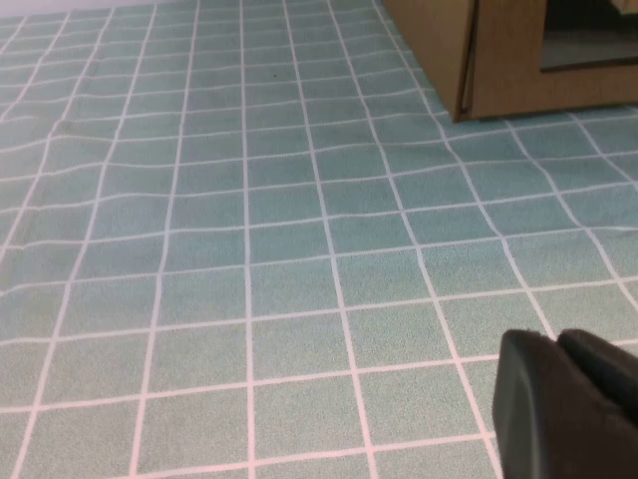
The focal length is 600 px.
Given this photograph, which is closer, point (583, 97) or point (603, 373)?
point (603, 373)

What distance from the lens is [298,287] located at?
0.316m

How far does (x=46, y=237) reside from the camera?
14.18 inches

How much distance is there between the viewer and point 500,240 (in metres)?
0.337

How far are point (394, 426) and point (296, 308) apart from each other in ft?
0.266

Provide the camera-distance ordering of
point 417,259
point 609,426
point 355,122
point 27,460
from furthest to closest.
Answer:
point 355,122 → point 417,259 → point 27,460 → point 609,426

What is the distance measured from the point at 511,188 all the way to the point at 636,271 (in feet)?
0.296

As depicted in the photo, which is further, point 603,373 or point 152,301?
point 152,301

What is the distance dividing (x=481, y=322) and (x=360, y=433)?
86 mm

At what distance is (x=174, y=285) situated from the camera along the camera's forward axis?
322 mm

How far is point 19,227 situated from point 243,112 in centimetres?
18.5

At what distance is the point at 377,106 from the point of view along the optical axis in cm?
46.7

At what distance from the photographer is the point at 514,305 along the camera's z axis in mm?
299

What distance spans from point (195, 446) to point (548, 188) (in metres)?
0.259

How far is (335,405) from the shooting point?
0.259 meters

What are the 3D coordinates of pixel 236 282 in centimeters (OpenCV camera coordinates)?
(-4.0, 1.9, 32.2)

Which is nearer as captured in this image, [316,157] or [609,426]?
[609,426]

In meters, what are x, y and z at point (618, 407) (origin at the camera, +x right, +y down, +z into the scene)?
(0.043, 0.022, 0.085)

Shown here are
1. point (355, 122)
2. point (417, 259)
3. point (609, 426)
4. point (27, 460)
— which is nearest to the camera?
point (609, 426)

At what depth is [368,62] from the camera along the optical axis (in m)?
0.531

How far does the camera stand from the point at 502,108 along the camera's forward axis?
1.399 ft

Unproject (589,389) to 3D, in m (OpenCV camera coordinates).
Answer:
(0.041, 0.021, 0.090)
